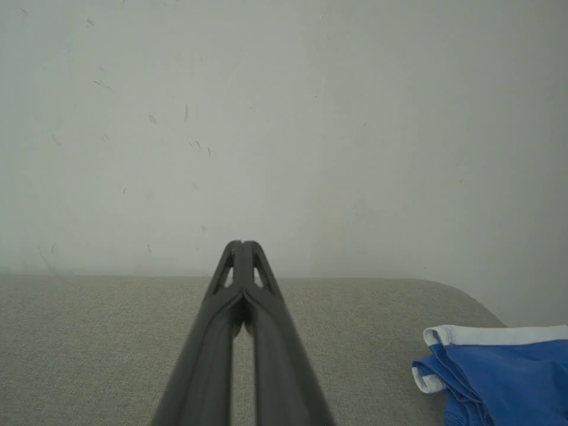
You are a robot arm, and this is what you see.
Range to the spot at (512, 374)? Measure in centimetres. 24.0 centimetres
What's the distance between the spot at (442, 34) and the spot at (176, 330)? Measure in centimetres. 58.2 centimetres
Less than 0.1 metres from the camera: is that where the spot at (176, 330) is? no
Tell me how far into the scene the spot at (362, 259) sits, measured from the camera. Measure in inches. 23.9 inches
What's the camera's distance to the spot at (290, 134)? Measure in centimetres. 51.6 centimetres
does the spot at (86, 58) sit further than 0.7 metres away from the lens no
